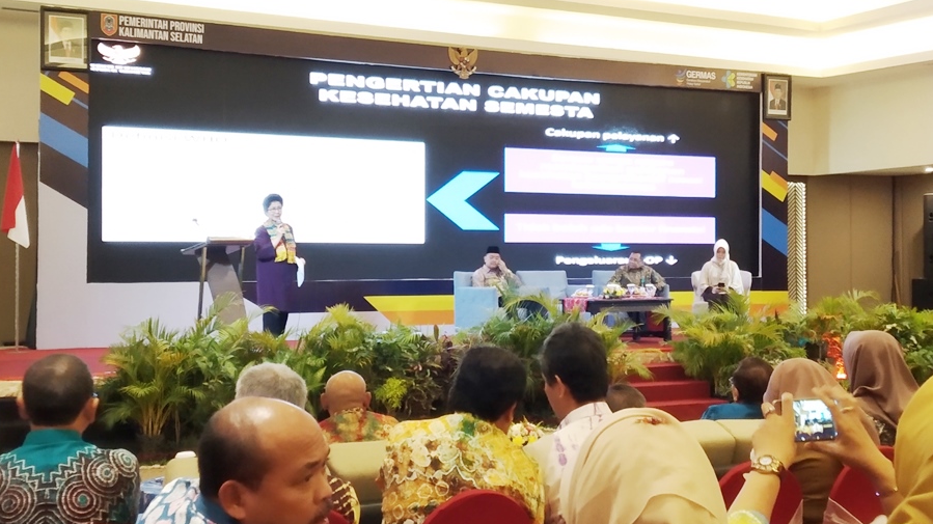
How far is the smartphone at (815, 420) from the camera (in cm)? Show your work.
Opposite edges: (794, 420), (834, 420)
Real span across the line of sight ≈ 6.8 cm
Span in pixels = 834 - 794 = 40 px
Focal length ≈ 800 px
Depth = focal length · real span / span in pixels = 800 · 6.8 / 40 = 136.0 cm
